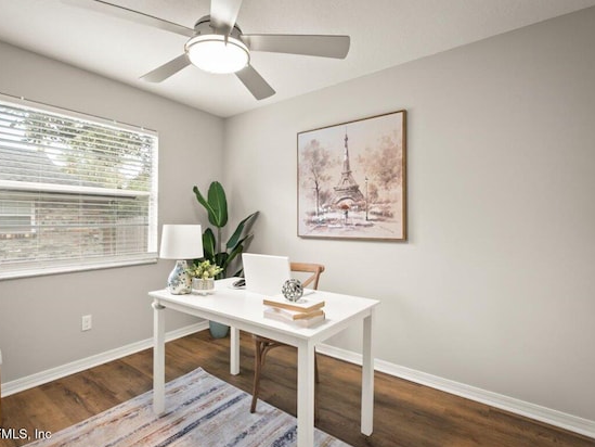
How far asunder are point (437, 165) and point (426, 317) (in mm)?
1160

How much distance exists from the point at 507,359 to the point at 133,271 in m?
3.10

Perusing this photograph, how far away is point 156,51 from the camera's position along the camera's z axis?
2277mm

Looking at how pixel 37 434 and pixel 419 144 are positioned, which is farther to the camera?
pixel 419 144

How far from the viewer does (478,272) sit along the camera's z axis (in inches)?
90.2

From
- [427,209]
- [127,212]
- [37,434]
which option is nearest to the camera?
[37,434]

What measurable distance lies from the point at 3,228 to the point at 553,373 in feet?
12.5

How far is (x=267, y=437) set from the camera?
1808 millimetres

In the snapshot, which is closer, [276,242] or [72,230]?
[72,230]

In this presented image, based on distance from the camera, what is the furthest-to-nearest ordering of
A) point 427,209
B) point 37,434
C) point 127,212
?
point 127,212 > point 427,209 > point 37,434

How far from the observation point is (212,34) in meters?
1.50

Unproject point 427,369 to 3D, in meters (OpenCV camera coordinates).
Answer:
(0.99, 1.12, 2.49)

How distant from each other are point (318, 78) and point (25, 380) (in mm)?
3320

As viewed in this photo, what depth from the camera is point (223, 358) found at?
2831 mm

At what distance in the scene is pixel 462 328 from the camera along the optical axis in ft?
7.72

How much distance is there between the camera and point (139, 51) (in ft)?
7.44

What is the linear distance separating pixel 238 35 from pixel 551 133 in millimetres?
1968

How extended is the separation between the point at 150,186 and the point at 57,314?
1368 millimetres

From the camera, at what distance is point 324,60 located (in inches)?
97.6

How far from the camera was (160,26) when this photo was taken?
153 cm

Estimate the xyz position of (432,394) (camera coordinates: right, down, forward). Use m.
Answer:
(0.97, 1.24, 2.35)

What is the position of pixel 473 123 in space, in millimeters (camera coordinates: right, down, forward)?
(1230, -707, 2302)
